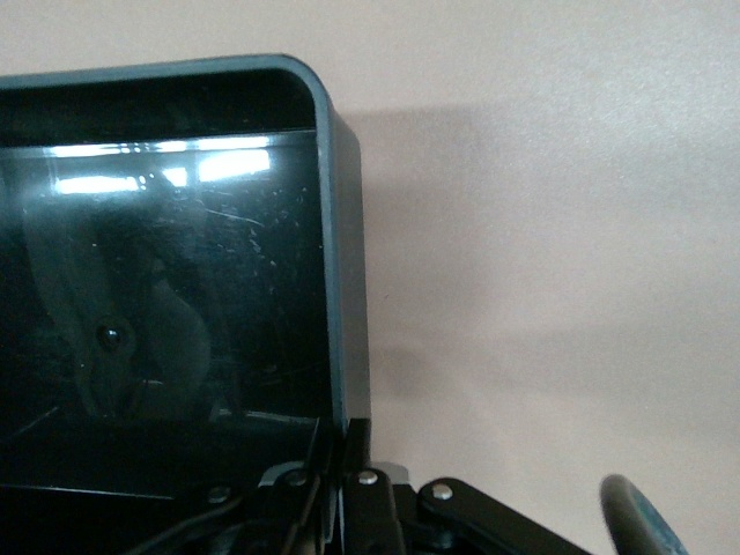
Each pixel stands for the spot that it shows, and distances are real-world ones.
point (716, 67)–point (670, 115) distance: 2.4 centimetres
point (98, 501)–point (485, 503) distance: 25.2 centimetres
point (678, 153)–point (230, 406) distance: 26.1 centimetres
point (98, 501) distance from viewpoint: 25.7 centimetres
